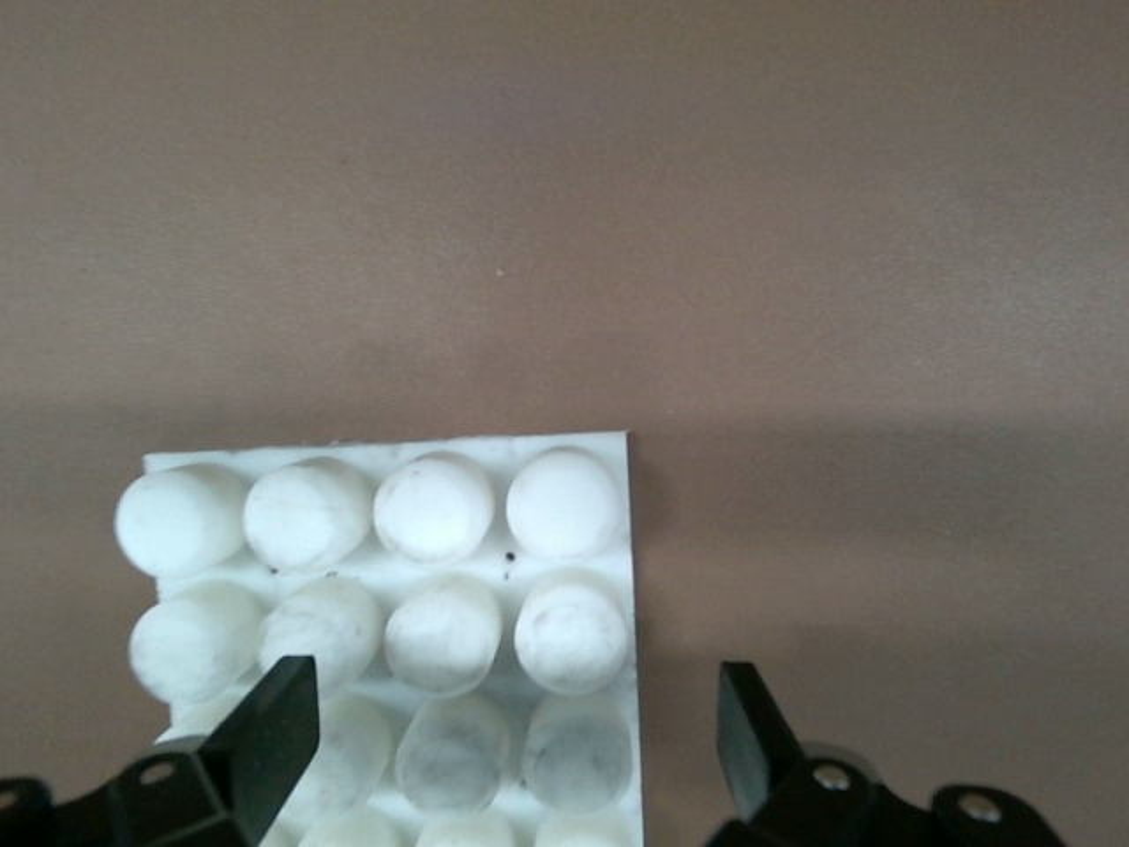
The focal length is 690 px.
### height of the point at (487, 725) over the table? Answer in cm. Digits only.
1.5

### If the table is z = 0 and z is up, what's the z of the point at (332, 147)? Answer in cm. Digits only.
0.0

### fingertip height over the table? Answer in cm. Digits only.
1.9

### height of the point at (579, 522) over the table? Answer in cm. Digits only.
2.2

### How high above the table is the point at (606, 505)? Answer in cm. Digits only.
2.1

